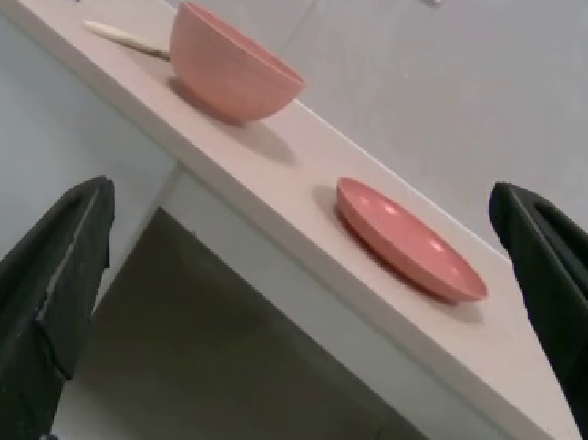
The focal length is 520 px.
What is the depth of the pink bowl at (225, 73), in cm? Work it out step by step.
True size ≈ 12.5 cm
Edge pixels: (171, 37), (278, 109)
Apparent size = √((278 − 171)² + (109 − 37)²) = 129 px
Distance from the camera = focal length × true size / apparent size = 520 × 12.5 / 129 = 50.4 cm
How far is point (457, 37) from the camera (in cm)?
89.2
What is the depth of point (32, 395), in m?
0.08
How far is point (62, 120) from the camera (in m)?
0.46
